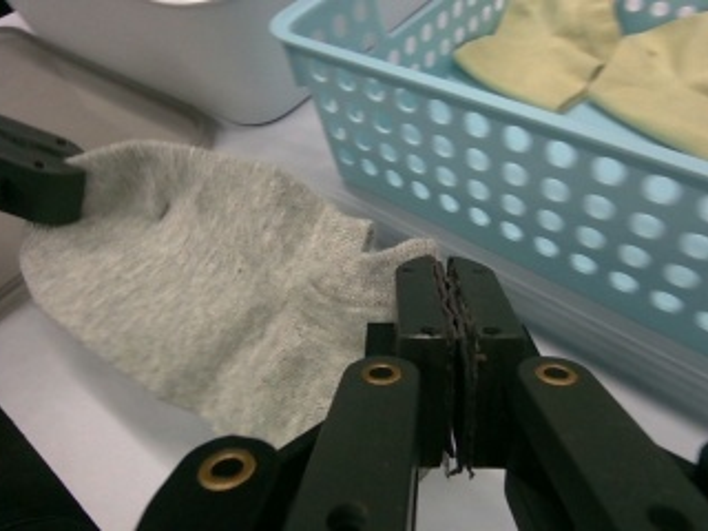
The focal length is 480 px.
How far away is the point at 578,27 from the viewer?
0.266 m

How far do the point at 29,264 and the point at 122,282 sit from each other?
0.031 m

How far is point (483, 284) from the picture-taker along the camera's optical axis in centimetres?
9.5

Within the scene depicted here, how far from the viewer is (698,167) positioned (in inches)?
4.35

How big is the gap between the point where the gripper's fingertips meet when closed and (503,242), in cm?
9.5

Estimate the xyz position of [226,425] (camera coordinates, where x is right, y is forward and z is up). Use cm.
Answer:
(-3.5, 13.8, -4.5)

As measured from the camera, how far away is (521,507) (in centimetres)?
6.8

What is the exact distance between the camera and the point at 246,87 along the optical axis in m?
0.275

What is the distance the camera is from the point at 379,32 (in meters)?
0.236

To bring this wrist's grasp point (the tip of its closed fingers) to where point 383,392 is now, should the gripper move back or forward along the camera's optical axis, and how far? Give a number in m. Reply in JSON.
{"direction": "back", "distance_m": 0.045}

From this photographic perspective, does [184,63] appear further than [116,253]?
Yes

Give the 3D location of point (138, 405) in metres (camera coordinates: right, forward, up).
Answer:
(-0.085, 0.198, -0.056)

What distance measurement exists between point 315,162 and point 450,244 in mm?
97

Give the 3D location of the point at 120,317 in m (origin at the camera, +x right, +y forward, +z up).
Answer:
(-0.073, 0.158, -0.016)

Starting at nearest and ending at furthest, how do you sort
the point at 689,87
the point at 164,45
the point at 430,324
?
the point at 430,324 → the point at 689,87 → the point at 164,45

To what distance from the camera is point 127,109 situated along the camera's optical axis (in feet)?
1.107

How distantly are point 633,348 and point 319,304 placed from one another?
0.118m

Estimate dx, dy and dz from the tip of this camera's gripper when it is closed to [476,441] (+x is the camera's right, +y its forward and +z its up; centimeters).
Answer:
(0.1, -3.4, -2.2)

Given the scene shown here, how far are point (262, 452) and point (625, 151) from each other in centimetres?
11.7

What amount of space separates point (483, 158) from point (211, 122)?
201 millimetres

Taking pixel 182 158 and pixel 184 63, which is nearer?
pixel 182 158

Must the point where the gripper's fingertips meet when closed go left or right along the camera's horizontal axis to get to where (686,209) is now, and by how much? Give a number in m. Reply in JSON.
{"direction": "right", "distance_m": 0.072}

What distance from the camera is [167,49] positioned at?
278 millimetres

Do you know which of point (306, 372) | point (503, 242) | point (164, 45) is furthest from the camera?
point (164, 45)

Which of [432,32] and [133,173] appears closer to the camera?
[133,173]

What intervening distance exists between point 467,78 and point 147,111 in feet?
0.688

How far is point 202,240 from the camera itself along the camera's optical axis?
0.167 m
